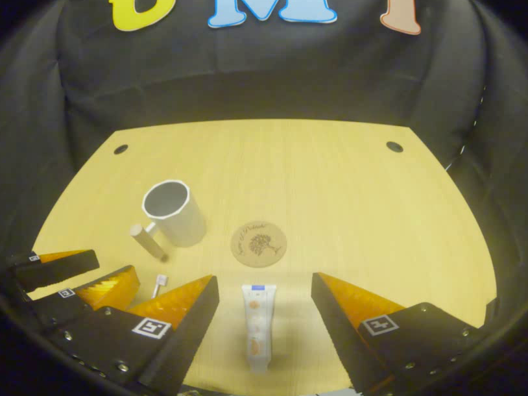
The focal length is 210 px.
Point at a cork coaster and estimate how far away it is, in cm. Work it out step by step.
Location: (257, 241)
Edge pixels: (231, 244), (286, 244)
Size in pixels = 286 - 231 = 55 px
Real size ≈ 9.2 cm
Depth = focal length * real size / size in pixels = 210 * 9.2 / 55 = 35.1 cm
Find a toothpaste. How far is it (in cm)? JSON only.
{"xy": [257, 294], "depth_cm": 26.4}
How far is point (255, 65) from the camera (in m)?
0.521
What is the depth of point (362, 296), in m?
0.097
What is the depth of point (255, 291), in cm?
26.9
